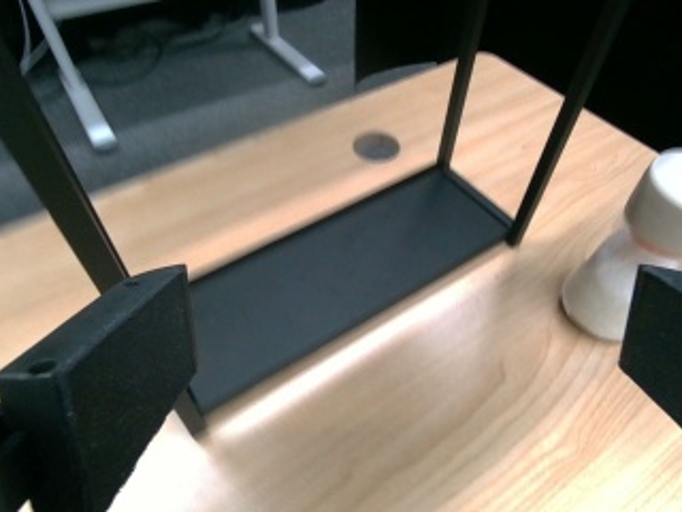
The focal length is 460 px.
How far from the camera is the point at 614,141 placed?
1.736 ft

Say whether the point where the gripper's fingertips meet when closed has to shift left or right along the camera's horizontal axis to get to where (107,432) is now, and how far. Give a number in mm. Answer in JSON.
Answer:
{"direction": "left", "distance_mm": 49}

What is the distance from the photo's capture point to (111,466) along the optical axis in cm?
7.1

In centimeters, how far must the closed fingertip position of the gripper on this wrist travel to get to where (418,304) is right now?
27.0

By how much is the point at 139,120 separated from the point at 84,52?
572 millimetres

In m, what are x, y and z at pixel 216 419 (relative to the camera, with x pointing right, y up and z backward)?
(-0.084, -0.110, -0.315)

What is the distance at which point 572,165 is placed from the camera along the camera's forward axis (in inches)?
19.61

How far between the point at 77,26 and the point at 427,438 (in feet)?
7.679

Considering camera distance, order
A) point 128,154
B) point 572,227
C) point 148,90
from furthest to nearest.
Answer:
point 148,90, point 128,154, point 572,227

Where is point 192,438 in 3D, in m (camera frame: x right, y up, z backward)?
(-0.097, -0.119, -0.306)

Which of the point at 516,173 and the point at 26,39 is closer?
the point at 516,173

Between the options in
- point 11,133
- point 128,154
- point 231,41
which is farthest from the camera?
point 231,41

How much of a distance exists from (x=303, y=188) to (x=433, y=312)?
18.4cm

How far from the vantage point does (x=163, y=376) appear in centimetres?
8.5

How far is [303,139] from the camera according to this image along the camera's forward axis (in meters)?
0.516

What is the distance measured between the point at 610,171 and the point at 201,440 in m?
0.480

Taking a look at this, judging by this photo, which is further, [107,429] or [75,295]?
[75,295]

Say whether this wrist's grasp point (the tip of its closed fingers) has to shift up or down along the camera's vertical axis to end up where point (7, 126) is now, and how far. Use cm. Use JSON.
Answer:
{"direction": "up", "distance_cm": 4.7}

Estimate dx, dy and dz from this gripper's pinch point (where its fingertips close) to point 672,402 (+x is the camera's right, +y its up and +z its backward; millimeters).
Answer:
(47, -19, 31)

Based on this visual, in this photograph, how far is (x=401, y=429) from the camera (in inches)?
12.25

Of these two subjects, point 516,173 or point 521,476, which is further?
point 516,173

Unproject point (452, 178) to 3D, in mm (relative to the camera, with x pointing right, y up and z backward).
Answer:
(113, 78, -460)

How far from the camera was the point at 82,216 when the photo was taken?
0.175 meters

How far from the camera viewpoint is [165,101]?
65.95 inches

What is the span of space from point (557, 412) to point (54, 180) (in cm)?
32.6

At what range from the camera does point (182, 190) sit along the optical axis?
1.510ft

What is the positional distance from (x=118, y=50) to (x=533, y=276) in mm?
2034
